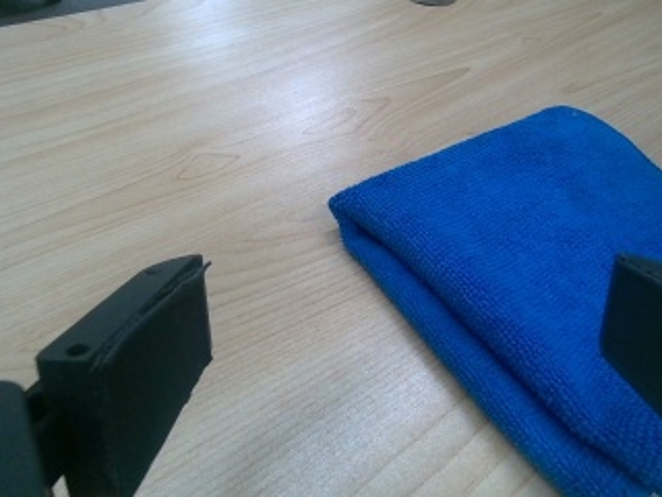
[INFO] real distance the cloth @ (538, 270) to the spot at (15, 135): 24.8 cm
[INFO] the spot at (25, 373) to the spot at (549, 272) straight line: 18.5 cm
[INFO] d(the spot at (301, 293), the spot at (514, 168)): 11.2 cm
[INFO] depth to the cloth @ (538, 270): 16.5 cm
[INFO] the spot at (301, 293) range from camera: 17.5 cm
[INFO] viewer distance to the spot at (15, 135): 22.6 cm
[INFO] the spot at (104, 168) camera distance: 21.4 cm
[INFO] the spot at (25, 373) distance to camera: 15.1 cm
